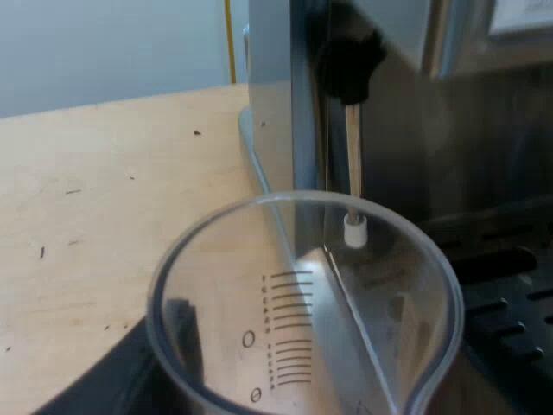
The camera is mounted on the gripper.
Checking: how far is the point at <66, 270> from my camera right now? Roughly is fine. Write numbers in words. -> three hundred seventy-nine millimetres
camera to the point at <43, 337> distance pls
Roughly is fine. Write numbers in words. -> three hundred thirty-eight millimetres
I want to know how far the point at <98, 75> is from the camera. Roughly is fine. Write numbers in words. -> nine hundred twenty-one millimetres
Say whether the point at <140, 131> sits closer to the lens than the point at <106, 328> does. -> no
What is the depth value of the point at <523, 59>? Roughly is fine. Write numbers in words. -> one hundred twenty-nine millimetres
